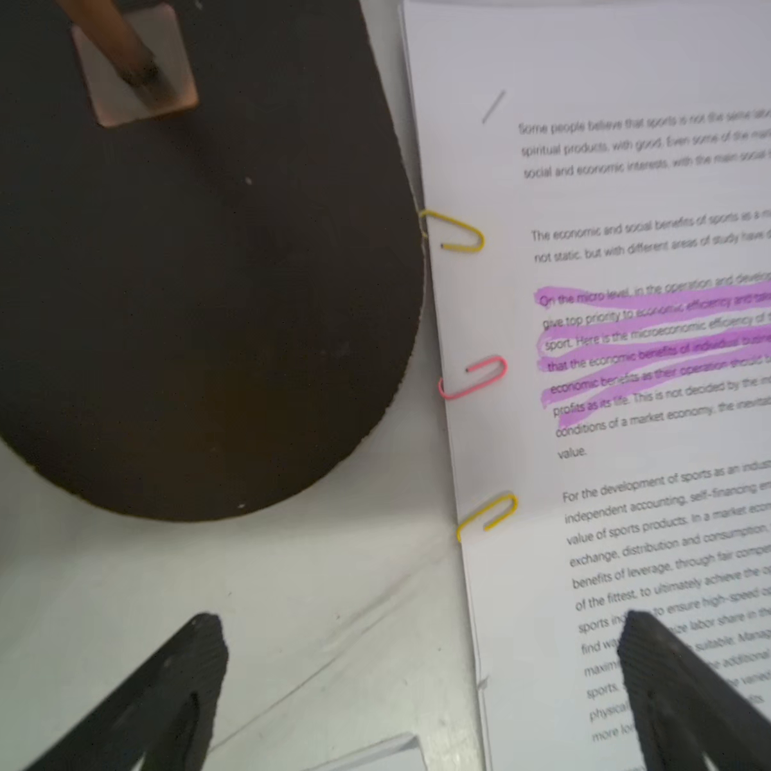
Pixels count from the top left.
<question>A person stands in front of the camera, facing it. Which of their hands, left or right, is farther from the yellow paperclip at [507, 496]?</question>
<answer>Right.</answer>
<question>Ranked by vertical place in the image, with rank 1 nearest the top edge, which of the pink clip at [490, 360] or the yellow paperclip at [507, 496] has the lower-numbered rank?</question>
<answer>The pink clip.</answer>
